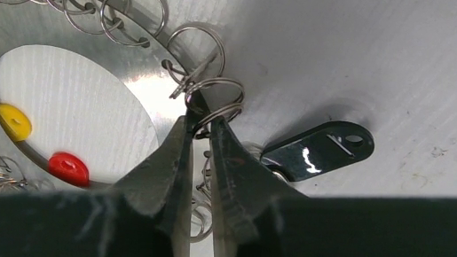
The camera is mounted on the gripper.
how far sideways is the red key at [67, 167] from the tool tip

Left: 71 millimetres

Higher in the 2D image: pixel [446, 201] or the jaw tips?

The jaw tips

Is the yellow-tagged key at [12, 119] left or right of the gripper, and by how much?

Left: 95 millimetres

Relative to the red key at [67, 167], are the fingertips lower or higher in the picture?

Higher

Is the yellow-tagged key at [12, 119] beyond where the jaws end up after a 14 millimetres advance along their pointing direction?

Yes

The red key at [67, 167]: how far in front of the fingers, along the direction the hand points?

10 millimetres

